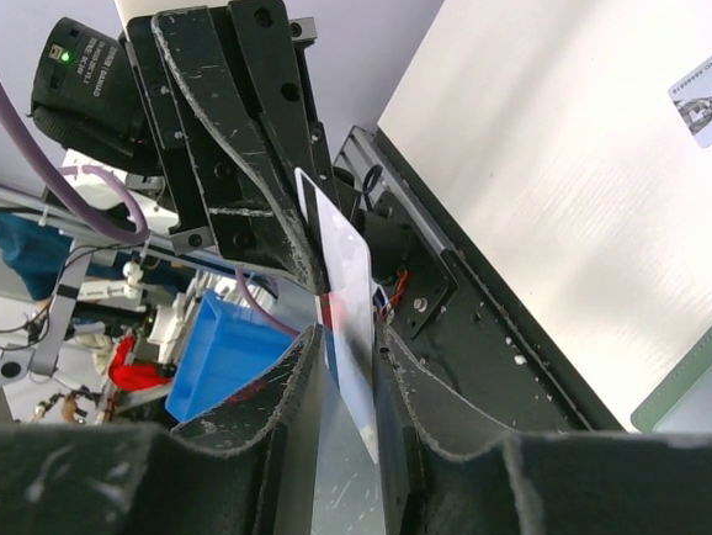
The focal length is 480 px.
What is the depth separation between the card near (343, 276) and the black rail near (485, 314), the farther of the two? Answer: 24.0 centimeters
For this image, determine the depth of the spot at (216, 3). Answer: 20.0 centimeters
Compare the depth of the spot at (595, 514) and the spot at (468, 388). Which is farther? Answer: the spot at (468, 388)
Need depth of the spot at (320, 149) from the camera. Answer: 21.8 centimeters
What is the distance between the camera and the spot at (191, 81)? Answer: 17.5 centimeters
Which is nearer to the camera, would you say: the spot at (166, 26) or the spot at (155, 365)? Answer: the spot at (166, 26)
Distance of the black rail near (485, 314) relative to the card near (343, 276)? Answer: 26.4 centimeters
